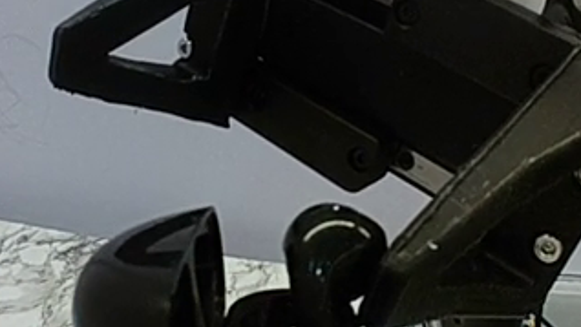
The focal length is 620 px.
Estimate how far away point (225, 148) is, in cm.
79.0
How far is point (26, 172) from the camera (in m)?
0.828
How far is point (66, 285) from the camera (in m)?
0.636
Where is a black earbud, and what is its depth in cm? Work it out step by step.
Pixel: (335, 247)
Edges: (298, 318), (352, 211)
Span in pixels = √((352 − 298)² + (318 − 211)²) = 120 px
Physical span ≈ 1.9 cm
Depth = focal length × physical span ÷ span in pixels = 620 × 1.9 ÷ 120 = 9.8 cm
